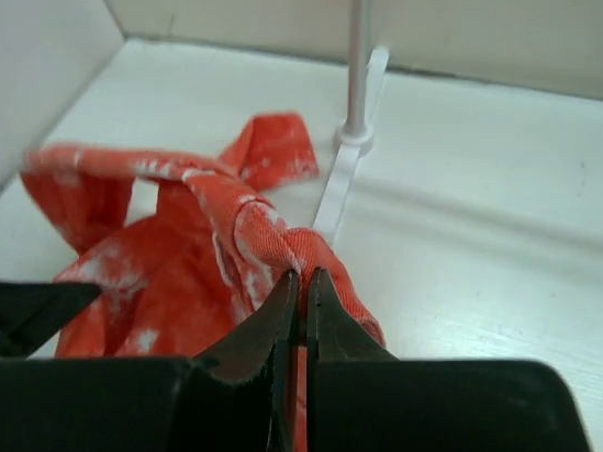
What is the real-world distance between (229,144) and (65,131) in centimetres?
30.4

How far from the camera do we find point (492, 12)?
597 millimetres

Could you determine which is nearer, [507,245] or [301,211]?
[507,245]

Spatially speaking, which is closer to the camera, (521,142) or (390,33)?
(521,142)

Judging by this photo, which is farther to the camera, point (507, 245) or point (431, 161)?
point (431, 161)

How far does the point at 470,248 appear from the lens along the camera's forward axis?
1.776 feet

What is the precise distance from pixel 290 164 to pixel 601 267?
41.9cm

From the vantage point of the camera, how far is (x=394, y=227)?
572 mm

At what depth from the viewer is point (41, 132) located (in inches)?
29.42

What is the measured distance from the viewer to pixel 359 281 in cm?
54.1

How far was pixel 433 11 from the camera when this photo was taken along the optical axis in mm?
627

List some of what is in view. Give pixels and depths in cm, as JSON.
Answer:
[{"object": "cloth", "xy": [267, 237], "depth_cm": 15.8}]

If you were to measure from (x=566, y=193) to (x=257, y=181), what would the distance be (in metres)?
0.419

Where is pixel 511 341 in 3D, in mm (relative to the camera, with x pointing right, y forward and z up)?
(237, 477, -131)

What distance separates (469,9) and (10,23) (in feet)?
2.217

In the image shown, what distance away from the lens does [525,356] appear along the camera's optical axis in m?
0.468

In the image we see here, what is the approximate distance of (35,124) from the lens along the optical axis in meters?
0.736

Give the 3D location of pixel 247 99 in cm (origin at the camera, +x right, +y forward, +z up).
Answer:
(-9.0, 73.5, 21.4)
